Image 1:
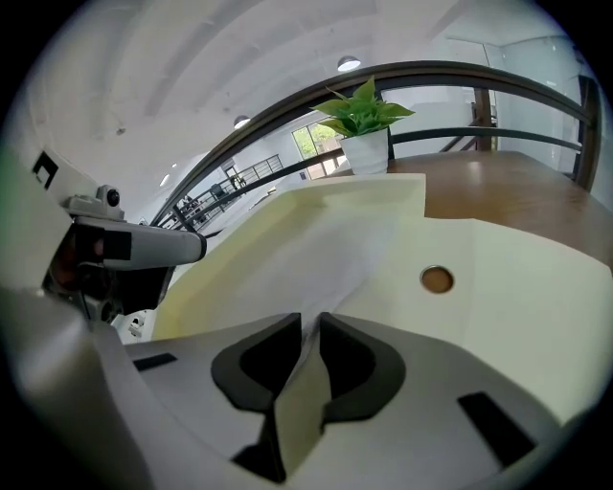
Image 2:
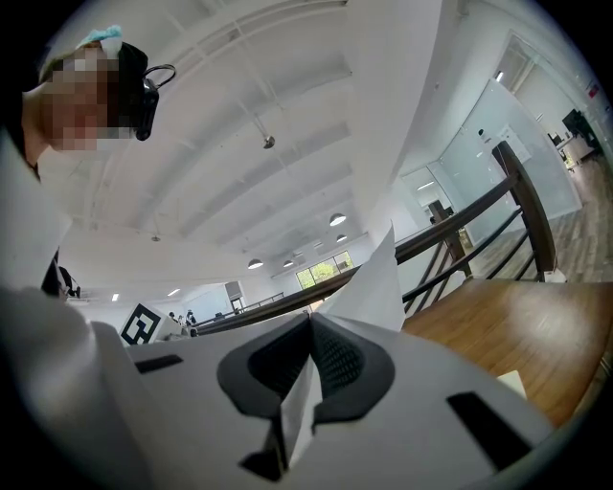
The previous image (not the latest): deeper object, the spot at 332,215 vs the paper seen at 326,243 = spot at 332,215
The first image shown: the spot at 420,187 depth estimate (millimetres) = 122
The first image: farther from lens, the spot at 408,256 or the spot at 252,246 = spot at 252,246
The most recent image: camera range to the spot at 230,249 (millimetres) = 5446
